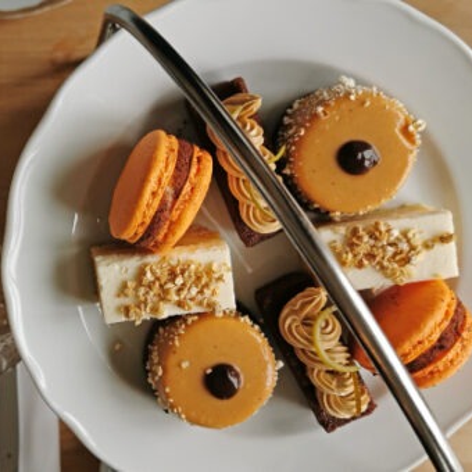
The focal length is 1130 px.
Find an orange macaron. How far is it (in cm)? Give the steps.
Location: (160, 190)
Endpoints: (132, 243), (185, 140)
Size in pixels = sqrt((185 - 132)^2 + (243 - 140)^2) = 116 px
Physical size ≈ 4.8 cm
Distance = focal length * physical size / size in pixels = 1130 * 4.8 / 116 = 46.8 cm
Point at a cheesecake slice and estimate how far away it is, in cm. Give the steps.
Location: (164, 278)
Endpoints: (97, 288), (231, 271)
Size in pixels = sqrt((231 - 97)^2 + (288 - 271)^2) = 135 px
Physical size ≈ 5.6 cm
Distance = focal length * physical size / size in pixels = 1130 * 5.6 / 135 = 46.9 cm
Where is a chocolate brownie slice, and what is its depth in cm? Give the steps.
Location: (286, 351)
Endpoints: (270, 283), (335, 429)
Size in pixels = sqrt((335 - 270)^2 + (429 - 283)^2) = 160 px
Physical size ≈ 7.1 cm
Distance = focal length * physical size / size in pixels = 1130 * 7.1 / 160 = 50.1 cm
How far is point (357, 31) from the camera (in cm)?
47.8
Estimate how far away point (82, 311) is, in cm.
49.1
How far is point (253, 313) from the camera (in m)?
0.51
